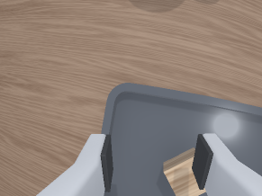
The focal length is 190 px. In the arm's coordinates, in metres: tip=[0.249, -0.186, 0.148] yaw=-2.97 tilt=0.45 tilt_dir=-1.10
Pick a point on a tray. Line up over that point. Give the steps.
Tray: pixel (169, 136)
Spot straight below the gripper: (158, 138)
Offset right in the image ~ 0.011 m
Offset up in the image ~ 0.002 m
Image right, in the arm's axes = (cos(yaw), sin(yaw)) = (cos(-2.97), sin(-2.97)) = (-0.985, -0.171)
Image up, in the arm's axes = (-sin(yaw), cos(yaw)) = (0.171, -0.985)
Move = offset right * image right + offset up * image up = 0.011 * (-0.985, -0.171) + 0.002 * (0.171, -0.985) = (-0.010, -0.004) m
Target = tip + move = (0.249, -0.186) + (-0.010, -0.004) = (0.239, -0.190) m
Distance to move = sqrt((-0.010)**2 + (-0.004)**2) = 0.011 m
Already lined up (within 0.02 m)? 0.011 < 0.02, so yes
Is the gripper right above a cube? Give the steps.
Cube: pixel (182, 176)
Spot straight below the gripper: (158, 138)
Offset right in the image ~ 0.021 m
Offset up in the image ~ -0.028 m
Image right, in the arm's axes = (cos(yaw), sin(yaw)) = (cos(-2.97), sin(-2.97)) = (-0.985, -0.171)
Image up, in the arm's axes = (-sin(yaw), cos(yaw)) = (0.171, -0.985)
Move = offset right * image right + offset up * image up = 0.021 * (-0.985, -0.171) + (-0.028) * (0.171, -0.985) = (-0.025, 0.024) m
Target = tip + move = (0.249, -0.186) + (-0.025, 0.024) = (0.224, -0.162) m
Distance to move = sqrt((-0.025)**2 + 0.024**2) = 0.035 m
Lined up (within 0.02 m)? 0.035 >= 0.02, so no
